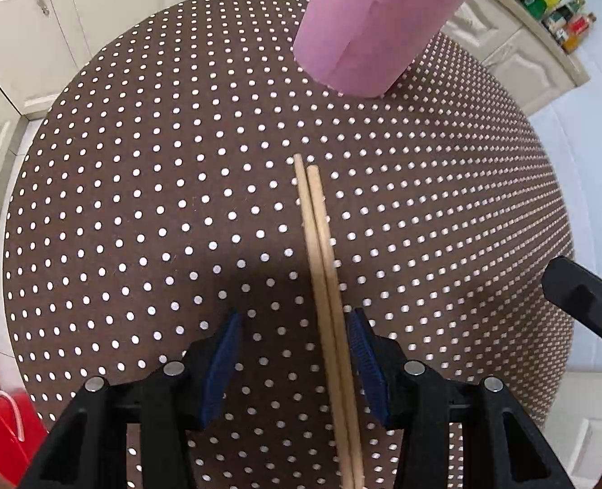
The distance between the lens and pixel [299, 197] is 6 in.
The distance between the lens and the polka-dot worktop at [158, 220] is 5 in.
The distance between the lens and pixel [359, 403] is 5 in.
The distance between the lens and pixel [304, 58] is 6 in.
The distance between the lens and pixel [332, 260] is 5 in.
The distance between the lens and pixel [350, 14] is 4 in.
